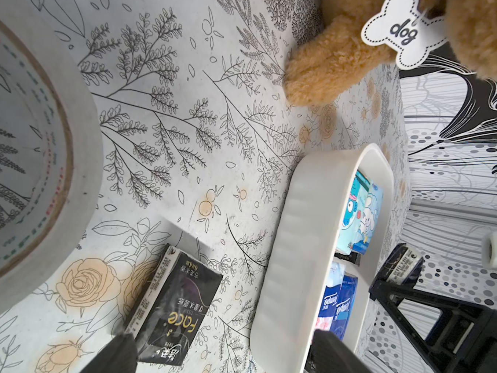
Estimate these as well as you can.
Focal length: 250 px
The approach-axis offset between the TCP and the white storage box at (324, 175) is 152 mm.
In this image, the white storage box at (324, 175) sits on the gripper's right.
